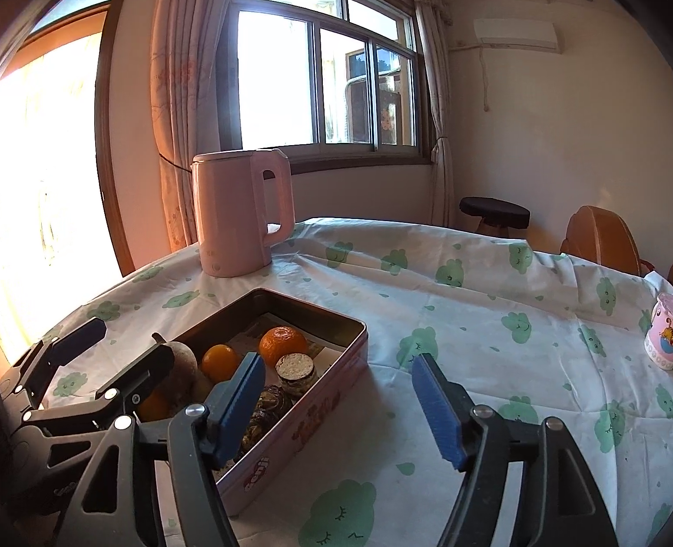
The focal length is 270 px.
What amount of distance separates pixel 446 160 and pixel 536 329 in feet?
7.115

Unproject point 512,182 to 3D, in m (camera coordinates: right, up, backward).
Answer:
(1.549, 0.827, -1.895)

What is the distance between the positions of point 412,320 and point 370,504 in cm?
21.3

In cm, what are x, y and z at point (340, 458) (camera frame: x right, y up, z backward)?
(0.3, -13.4, -16.0)

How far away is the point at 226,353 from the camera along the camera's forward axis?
0.228 m

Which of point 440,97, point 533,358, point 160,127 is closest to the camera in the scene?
point 533,358

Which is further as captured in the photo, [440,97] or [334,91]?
[440,97]

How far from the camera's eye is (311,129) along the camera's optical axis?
1.386 metres

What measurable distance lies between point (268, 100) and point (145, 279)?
1191 millimetres

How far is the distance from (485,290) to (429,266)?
0.096 meters

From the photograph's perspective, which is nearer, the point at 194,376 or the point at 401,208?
the point at 194,376

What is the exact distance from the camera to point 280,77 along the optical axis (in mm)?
1142

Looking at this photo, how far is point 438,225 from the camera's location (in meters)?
2.242

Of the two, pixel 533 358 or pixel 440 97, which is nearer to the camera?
pixel 533 358

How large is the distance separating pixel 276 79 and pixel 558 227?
2.393 metres

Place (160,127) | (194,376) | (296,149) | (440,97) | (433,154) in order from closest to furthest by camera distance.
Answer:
(194,376)
(160,127)
(296,149)
(440,97)
(433,154)

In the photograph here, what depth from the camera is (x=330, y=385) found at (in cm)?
19.0

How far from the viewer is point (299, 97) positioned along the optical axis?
1268 millimetres

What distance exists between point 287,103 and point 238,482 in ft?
5.114

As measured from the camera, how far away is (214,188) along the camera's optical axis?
38.9cm

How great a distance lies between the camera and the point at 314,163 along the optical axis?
1.366 m

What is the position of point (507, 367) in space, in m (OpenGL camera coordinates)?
(0.176, -0.095, -0.221)

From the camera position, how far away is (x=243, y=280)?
425mm
